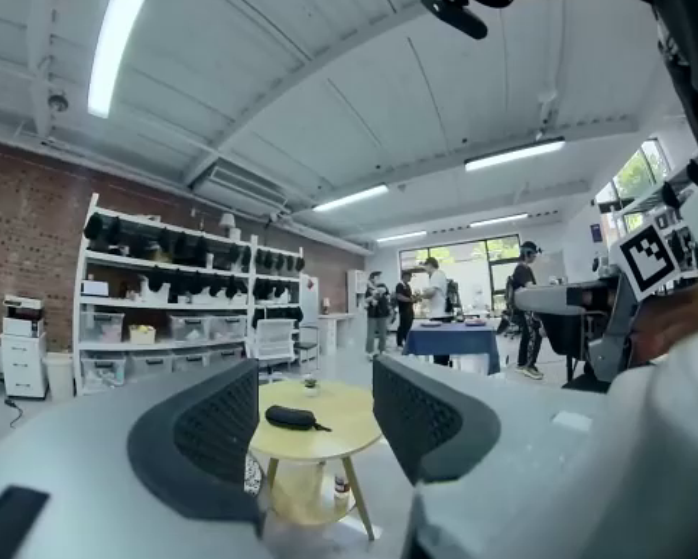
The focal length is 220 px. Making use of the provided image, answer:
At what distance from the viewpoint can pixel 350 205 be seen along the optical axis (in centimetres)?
416.0

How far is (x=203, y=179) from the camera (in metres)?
2.362

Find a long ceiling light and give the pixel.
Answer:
[119,48]

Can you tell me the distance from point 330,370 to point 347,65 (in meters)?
3.944

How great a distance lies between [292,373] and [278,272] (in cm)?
160.0

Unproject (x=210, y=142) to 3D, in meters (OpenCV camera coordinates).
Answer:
(-1.626, -1.611, 1.948)

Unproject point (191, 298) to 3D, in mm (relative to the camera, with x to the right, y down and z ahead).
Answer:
(-1774, 262, 2118)

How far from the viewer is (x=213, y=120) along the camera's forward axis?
5.375 ft

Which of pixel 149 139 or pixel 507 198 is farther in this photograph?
pixel 507 198

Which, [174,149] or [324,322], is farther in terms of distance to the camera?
[324,322]

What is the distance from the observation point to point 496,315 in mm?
5222

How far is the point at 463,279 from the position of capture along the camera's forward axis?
5.459m

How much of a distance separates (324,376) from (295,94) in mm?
3521

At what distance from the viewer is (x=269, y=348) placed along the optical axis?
2.535m

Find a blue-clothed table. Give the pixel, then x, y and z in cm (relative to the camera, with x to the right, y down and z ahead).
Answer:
(454, 344), at (102.6, 64.3, 205.0)

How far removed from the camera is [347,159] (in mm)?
2653

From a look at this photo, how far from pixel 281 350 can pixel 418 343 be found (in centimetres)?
161.2

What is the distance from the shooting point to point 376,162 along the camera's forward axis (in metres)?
2.744

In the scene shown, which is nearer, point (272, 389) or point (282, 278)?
point (272, 389)
